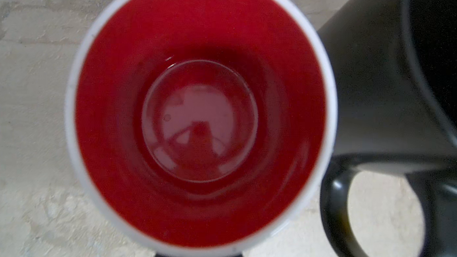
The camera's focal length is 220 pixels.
[request] Sideways distance, fingertips to the black mug in cm? Tell me briefly.
[reply] 5.8 cm to the right, roughly.
[request] Self-check: in my camera frame, up or down to aim at the black mug? Tell me briefly.
[reply] Go up.
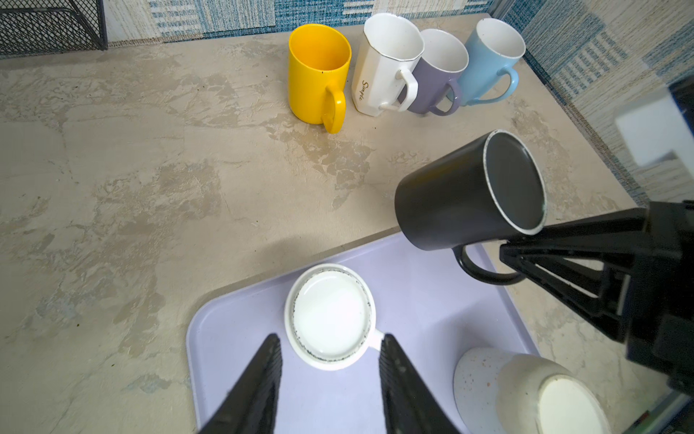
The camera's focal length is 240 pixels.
[request] Sideways distance, fingertips to the yellow mug at (319, 47) in cm? Tell me briefly.
[reply] 1.4 cm to the left, roughly.
[request] Self-check: in my camera frame, up or down to aim at the dark mug at (473, 198)? Tell me briefly.
[reply] Go up.
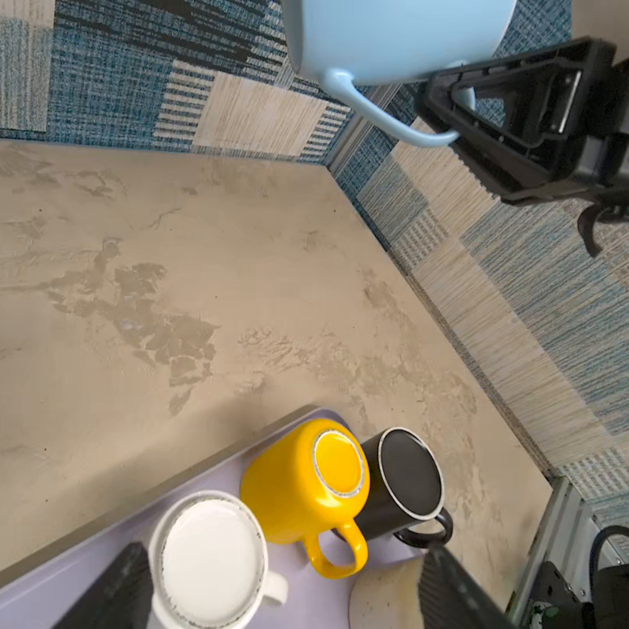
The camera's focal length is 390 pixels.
[request] Sideways distance, fingertips to the light blue mug in cm? Tell me briefly.
[reply] 3.7 cm to the right, roughly.
[request] Self-check: in my camera frame, up or down to aim at the light blue mug? Tell me briefly.
[reply] Go up.
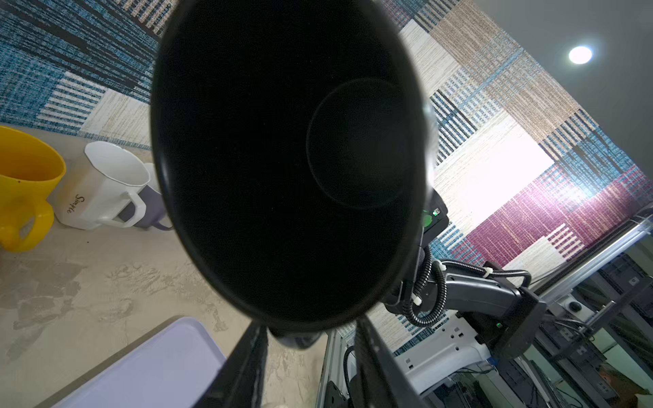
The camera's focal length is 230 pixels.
[request] Sideways distance, fingertips to the white mug in cm? Tell me briefly.
[reply] 27.8 cm to the left, roughly.
